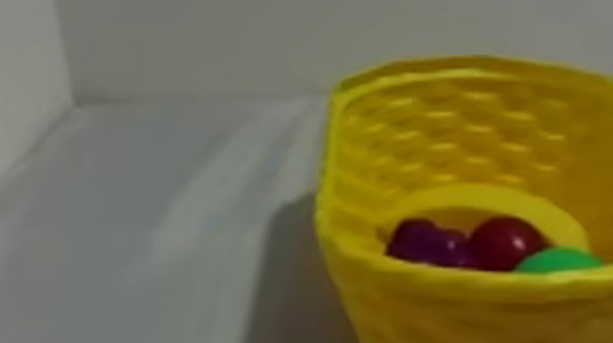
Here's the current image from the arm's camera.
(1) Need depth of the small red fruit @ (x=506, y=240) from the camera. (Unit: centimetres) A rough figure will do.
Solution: approximately 42 centimetres
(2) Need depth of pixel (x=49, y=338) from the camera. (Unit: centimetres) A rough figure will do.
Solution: approximately 46 centimetres
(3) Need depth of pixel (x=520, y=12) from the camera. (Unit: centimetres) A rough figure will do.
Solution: approximately 67 centimetres
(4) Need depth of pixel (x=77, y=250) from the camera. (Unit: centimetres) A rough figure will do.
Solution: approximately 54 centimetres
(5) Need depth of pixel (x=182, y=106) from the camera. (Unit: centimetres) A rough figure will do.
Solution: approximately 74 centimetres
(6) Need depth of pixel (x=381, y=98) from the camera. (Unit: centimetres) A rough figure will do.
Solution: approximately 49 centimetres
